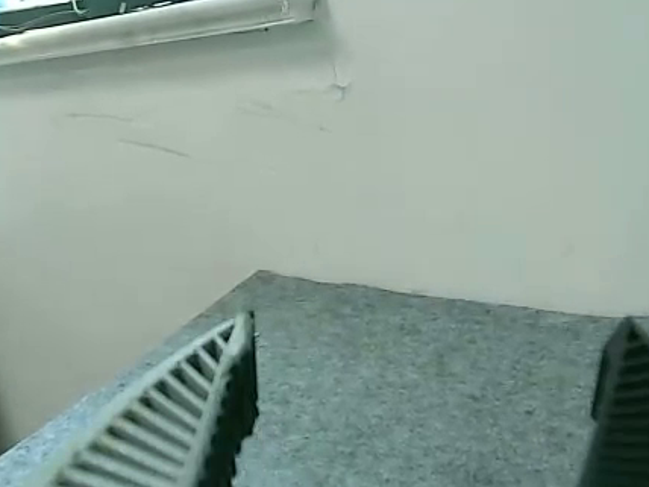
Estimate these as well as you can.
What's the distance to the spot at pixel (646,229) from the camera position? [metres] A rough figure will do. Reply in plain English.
Close to 0.48 metres.
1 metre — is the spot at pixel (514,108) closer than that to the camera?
Yes
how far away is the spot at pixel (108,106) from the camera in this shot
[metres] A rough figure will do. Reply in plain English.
0.74 metres, roughly.
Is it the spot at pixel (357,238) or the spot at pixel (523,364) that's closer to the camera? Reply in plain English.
The spot at pixel (523,364).
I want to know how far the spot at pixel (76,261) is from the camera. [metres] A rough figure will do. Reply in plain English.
Looks like 0.88 metres.
